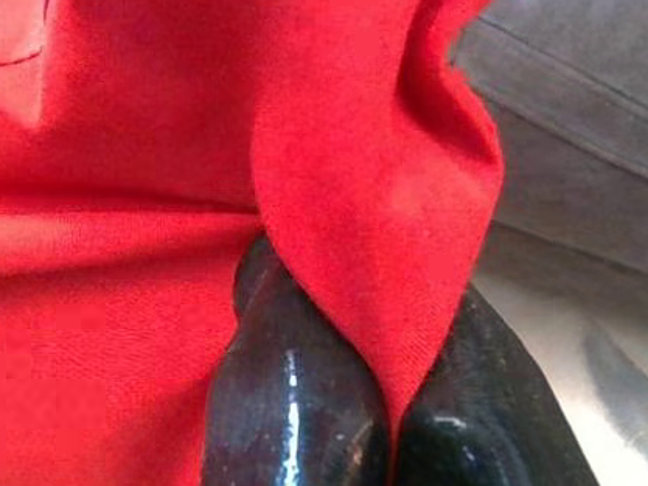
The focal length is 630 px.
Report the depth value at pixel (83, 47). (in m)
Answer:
approx. 0.068 metres
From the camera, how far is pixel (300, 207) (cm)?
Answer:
approx. 6.2 centimetres
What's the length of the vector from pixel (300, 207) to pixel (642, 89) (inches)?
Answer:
approx. 14.8 inches
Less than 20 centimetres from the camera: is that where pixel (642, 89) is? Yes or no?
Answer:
no
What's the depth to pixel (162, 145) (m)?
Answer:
approx. 0.081 metres
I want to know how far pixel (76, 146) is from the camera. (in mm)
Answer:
approx. 81 millimetres
